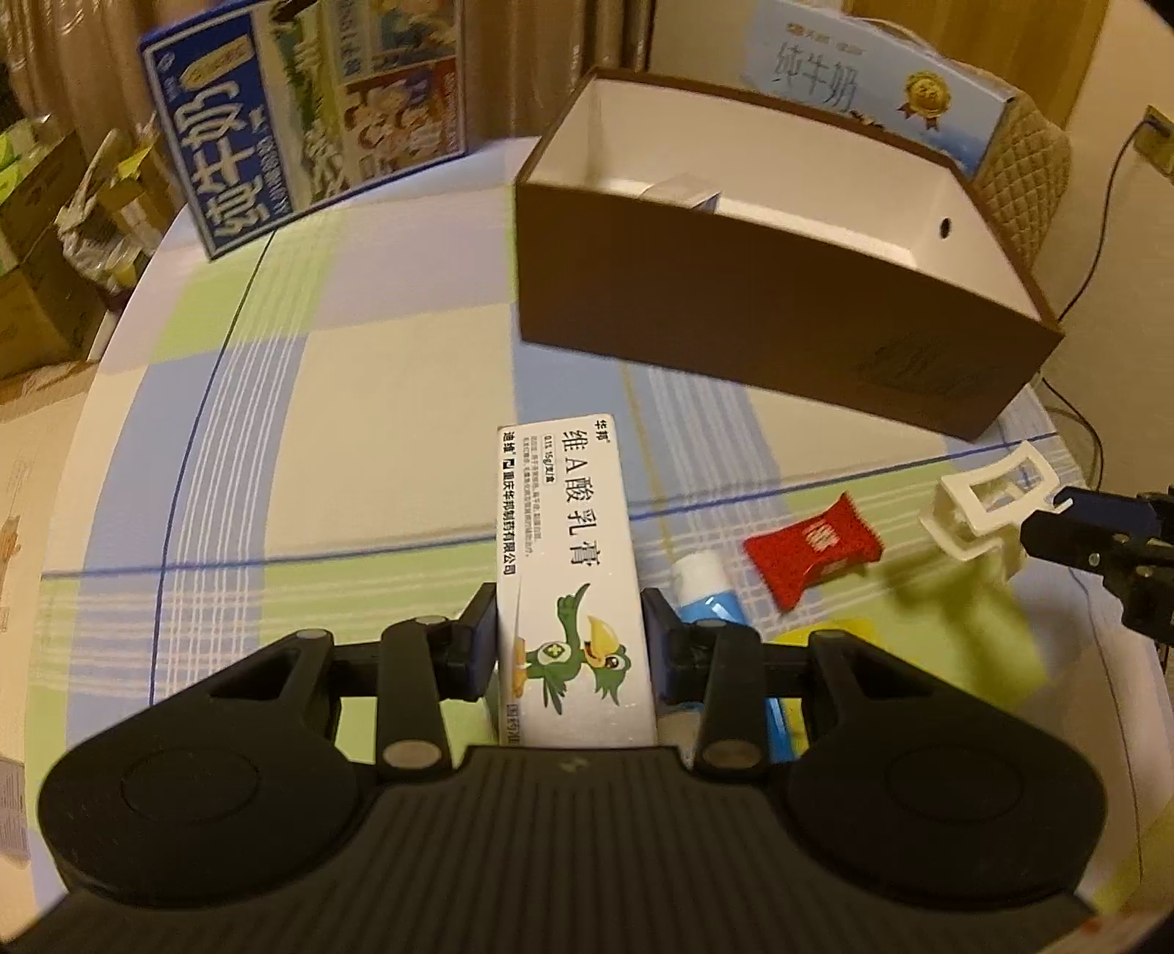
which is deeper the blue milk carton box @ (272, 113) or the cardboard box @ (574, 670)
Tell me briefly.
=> That's the blue milk carton box.
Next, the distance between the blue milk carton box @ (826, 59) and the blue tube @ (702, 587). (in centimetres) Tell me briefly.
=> About 52.0 cm apart.
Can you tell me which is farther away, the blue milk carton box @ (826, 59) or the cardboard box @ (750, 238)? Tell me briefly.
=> The blue milk carton box is the farther one.
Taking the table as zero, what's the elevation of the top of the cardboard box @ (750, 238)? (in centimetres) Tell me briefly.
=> It reaches 12.0 cm.
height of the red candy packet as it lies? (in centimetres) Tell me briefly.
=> It stands 2.8 cm high.
